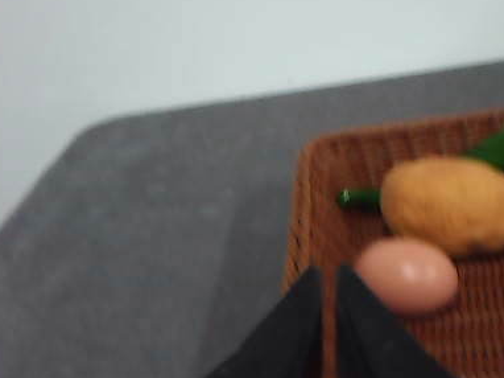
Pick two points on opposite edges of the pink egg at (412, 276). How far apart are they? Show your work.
Real span ≈ 5.1 cm
Opposite edges: (377, 241), (443, 307)
Span in pixels = √((443 - 377)² + (307 - 241)²) = 93 px
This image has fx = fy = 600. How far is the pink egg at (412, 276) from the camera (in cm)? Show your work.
Depth = focal length × real span / span in pixels = 600 × 5.1 / 93 = 32.9 cm
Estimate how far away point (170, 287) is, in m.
0.422
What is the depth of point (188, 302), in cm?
40.6
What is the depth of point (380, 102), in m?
0.687
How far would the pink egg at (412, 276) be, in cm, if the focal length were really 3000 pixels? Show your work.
Depth = focal length × real span / span in pixels = 3000 × 5.1 / 93 = 164.5 cm
